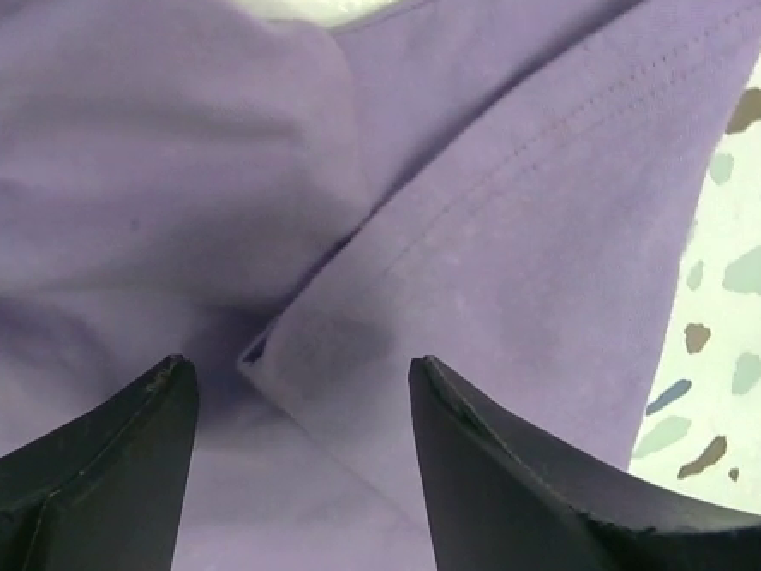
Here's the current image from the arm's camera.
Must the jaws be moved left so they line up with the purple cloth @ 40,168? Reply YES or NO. YES
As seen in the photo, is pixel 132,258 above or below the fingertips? above
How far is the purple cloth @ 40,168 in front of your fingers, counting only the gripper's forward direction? 19 millimeters
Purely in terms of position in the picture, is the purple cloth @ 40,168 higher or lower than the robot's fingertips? higher
